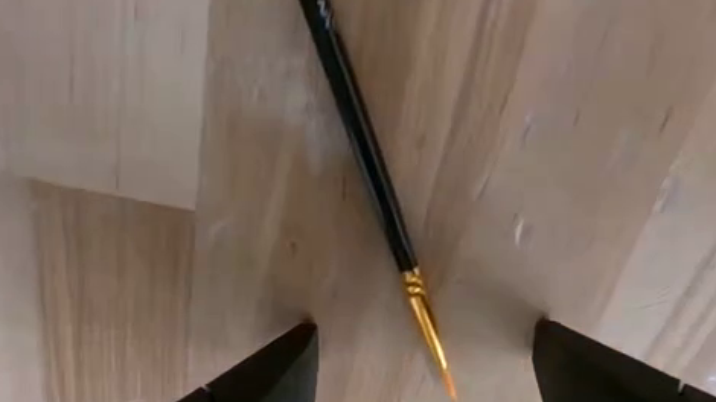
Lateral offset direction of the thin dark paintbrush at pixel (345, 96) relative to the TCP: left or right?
left
